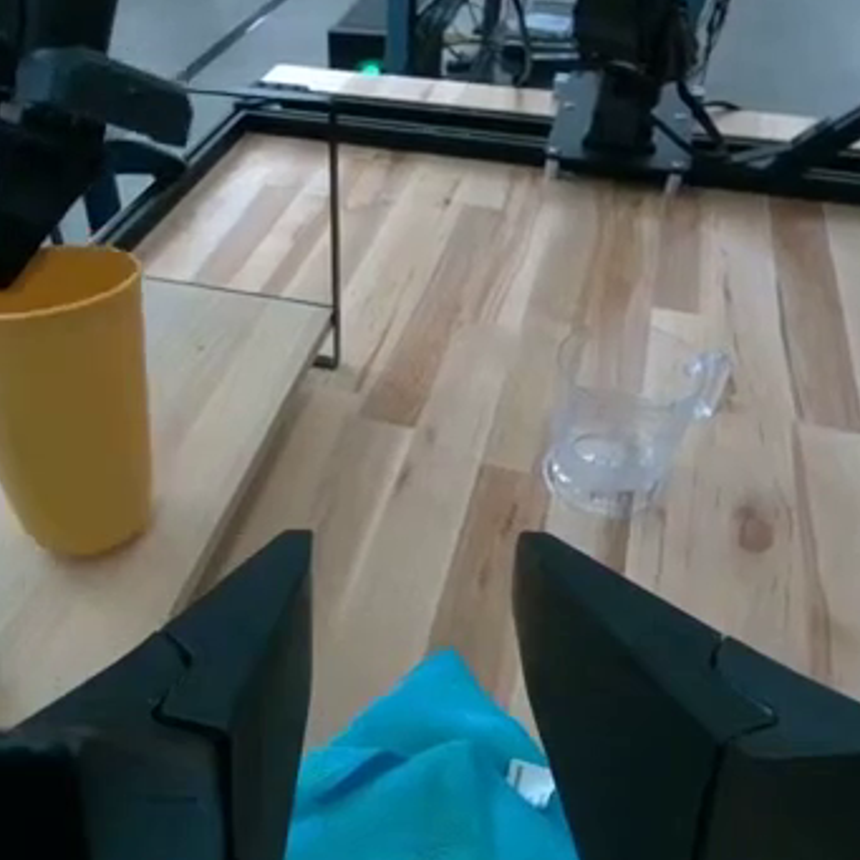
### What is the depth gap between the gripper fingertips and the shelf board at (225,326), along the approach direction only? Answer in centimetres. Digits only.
41.5

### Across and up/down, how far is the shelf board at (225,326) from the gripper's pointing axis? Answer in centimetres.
left 9.3, down 6.0

